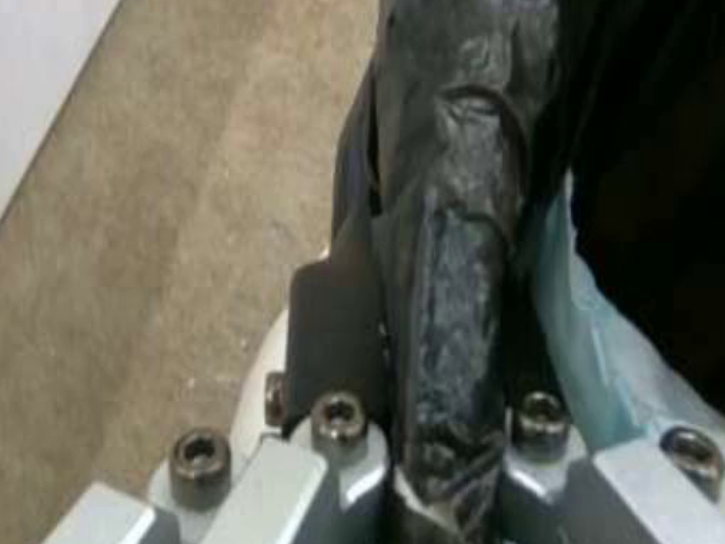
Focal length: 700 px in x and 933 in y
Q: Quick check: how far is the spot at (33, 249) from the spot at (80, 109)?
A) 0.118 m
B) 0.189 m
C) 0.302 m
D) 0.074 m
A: A
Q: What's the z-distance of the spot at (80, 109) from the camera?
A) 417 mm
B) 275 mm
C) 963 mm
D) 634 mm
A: D
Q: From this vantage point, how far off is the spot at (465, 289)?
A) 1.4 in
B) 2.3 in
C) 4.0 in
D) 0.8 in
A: C
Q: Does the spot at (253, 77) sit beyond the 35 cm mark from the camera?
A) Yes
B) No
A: A
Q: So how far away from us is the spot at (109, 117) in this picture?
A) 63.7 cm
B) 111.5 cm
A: A
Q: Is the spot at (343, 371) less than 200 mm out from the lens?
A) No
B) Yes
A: B
